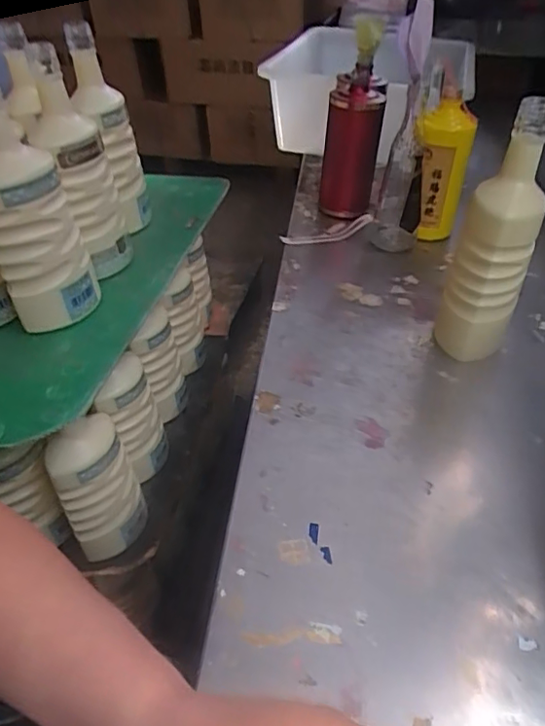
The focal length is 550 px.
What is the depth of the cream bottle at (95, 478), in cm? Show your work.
Edge pixels: (69, 424), (125, 551)
Actual size ≈ 16.2 cm
Apparent size = √((125 − 69)² + (551 − 424)²) = 139 px
Depth = focal length × actual size / apparent size = 550 × 16.2 / 139 = 64.1 cm
